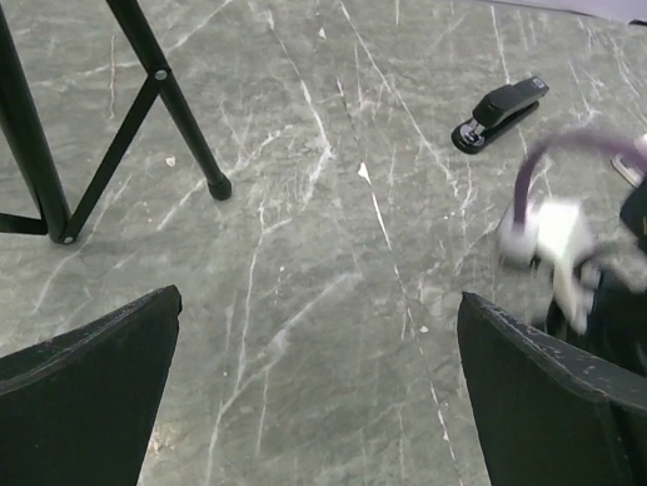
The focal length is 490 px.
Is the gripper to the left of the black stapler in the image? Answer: yes
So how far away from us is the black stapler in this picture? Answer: The range from the camera to the black stapler is 49.9 centimeters.
